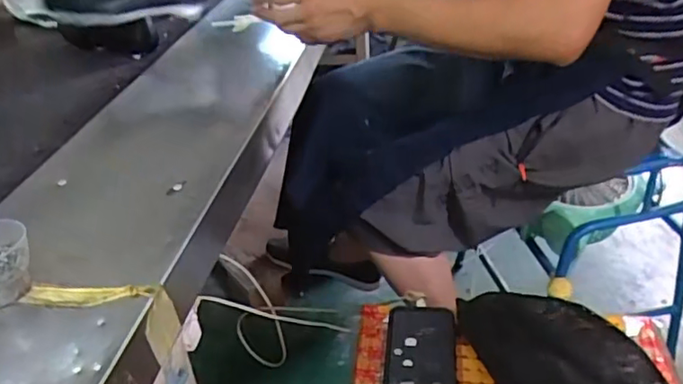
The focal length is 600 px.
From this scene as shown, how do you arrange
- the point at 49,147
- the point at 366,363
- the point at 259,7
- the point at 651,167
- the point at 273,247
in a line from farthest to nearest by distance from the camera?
the point at 273,247 > the point at 651,167 > the point at 259,7 > the point at 49,147 > the point at 366,363

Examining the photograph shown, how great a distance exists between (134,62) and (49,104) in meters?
0.194

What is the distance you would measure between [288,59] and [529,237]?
2.001 feet

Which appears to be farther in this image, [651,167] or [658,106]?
[651,167]

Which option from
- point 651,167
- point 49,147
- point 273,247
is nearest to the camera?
point 49,147

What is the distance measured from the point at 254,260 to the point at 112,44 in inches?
25.11

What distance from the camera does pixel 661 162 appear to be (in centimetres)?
101.7

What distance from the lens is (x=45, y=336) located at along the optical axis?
1.407 feet

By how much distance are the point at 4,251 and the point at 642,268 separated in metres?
1.535

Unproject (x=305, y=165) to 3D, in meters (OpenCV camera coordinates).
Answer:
(-0.062, -0.046, 1.010)

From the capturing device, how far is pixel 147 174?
640mm

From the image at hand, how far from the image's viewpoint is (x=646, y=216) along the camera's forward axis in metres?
1.077

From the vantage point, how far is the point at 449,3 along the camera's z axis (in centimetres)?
81.9

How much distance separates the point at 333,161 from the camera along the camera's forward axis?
3.295ft

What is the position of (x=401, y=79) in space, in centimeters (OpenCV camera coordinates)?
(10.3, -19.5, 104.1)

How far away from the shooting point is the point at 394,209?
0.967 meters

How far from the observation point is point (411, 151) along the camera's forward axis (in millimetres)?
994

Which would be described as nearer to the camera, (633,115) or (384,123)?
(633,115)

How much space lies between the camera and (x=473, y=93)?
1.058 m

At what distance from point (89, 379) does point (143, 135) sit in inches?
25.74

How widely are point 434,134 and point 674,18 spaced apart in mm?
369

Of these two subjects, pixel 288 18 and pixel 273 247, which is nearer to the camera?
pixel 288 18

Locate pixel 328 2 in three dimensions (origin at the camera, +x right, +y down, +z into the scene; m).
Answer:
(-0.018, -0.260, 0.819)
